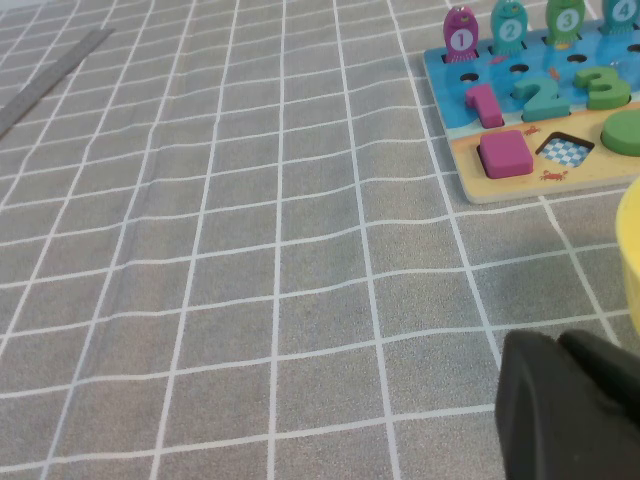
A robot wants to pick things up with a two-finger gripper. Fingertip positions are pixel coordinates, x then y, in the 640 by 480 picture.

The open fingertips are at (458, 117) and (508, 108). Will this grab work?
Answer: Yes

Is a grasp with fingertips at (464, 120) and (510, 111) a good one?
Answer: Yes

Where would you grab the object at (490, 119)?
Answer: [[452, 119], [514, 108]]

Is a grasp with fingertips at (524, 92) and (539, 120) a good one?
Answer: No

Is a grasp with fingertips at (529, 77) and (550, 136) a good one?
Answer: Yes

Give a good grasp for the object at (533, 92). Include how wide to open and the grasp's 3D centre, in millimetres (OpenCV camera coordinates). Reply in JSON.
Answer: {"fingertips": [[526, 71], [556, 143]], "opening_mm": 86, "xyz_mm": [134, -87, 375]}

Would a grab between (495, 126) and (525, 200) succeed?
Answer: No

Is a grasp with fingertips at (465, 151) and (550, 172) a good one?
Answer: Yes

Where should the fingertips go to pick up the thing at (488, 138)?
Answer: [[462, 167], [547, 154]]

